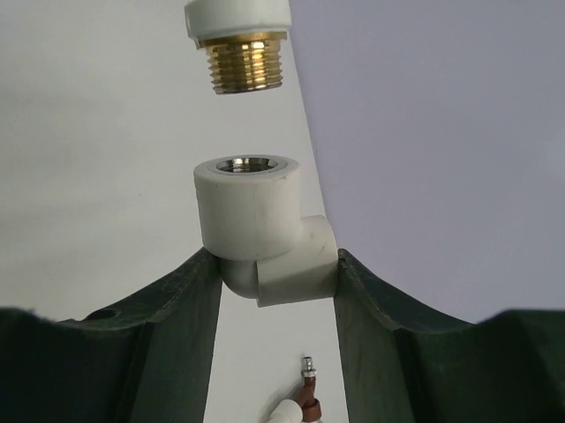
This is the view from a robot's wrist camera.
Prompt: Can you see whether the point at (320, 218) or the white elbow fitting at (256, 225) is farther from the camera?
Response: That's the point at (320, 218).

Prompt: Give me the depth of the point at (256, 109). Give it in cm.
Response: 55.1 cm.

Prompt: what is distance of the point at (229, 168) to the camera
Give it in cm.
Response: It's roughly 12.9 cm from the lens.

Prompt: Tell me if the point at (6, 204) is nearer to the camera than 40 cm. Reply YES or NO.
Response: YES.

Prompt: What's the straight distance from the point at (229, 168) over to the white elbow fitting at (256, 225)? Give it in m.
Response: roughly 0.028 m

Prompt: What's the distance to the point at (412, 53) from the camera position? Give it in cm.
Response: Approximately 59.6 cm.

